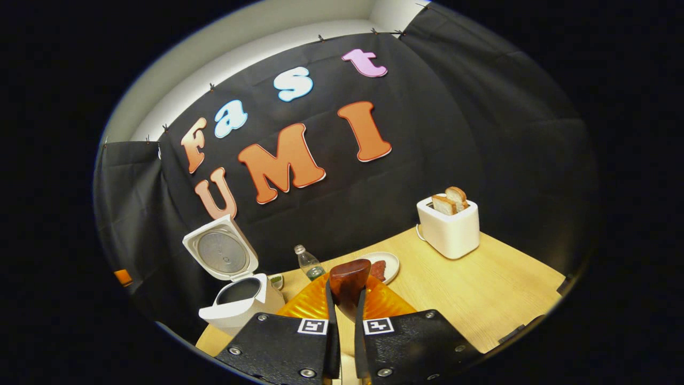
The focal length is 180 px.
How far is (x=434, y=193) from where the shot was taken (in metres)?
0.756

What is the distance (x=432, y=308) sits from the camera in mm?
272

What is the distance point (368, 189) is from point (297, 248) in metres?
0.429

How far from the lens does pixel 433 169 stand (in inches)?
28.77

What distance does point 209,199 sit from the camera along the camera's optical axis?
75.8 cm

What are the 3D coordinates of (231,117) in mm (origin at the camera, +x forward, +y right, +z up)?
(669, -609, 478)

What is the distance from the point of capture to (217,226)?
417 mm

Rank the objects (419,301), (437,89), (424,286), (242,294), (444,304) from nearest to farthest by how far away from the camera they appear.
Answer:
(444,304) < (419,301) < (424,286) < (242,294) < (437,89)

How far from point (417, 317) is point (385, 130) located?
2.533 ft

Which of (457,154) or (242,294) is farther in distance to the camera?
(457,154)

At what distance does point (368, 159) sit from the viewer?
0.728 metres

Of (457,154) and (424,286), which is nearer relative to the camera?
(424,286)

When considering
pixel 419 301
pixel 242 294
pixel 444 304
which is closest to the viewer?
pixel 444 304

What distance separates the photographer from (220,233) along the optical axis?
0.424 m

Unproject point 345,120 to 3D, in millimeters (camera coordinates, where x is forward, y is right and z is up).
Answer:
(692, 3, 382)

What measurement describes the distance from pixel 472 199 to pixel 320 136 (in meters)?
0.878

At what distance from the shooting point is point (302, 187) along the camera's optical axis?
2.436 ft

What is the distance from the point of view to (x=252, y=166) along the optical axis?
0.712 metres

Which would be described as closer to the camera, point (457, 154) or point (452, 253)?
point (452, 253)

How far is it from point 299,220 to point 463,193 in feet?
2.208

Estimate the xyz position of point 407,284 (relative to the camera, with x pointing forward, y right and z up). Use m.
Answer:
(0.401, 0.179, -0.283)

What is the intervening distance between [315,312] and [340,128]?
0.749 m

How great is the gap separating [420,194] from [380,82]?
662 mm
